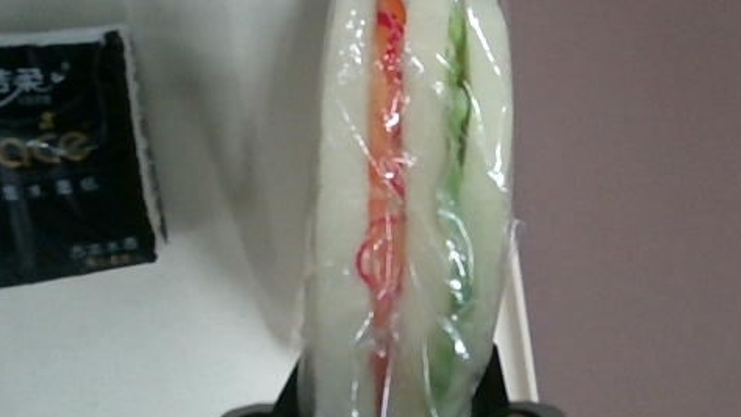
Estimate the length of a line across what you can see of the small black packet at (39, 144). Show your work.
True span ≈ 7.0 cm
Endpoints: (20, 39), (63, 277)
Apparent span = √((63 − 20)² + (277 − 39)²) = 242 px
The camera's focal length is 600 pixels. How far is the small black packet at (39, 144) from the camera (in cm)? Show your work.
Distance = focal length × true span / apparent span = 600 × 7.0 / 242 = 17.4 cm
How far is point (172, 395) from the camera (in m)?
0.221
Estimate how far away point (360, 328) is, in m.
0.124
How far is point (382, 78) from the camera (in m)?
0.138
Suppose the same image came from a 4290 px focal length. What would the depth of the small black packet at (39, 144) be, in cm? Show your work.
Distance = focal length × true span / apparent span = 4290 × 7.0 / 242 = 124.1 cm
